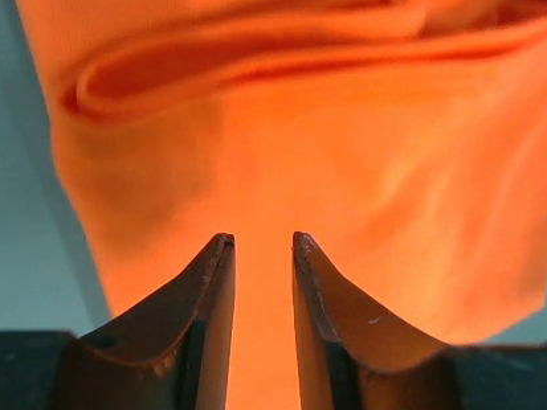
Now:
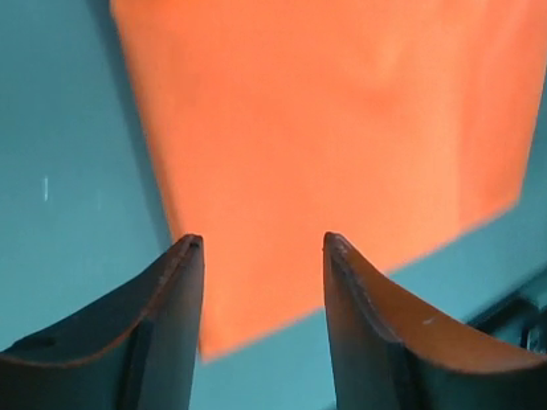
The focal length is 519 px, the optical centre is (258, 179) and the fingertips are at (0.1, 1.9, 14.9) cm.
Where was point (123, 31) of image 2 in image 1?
[67, 182]
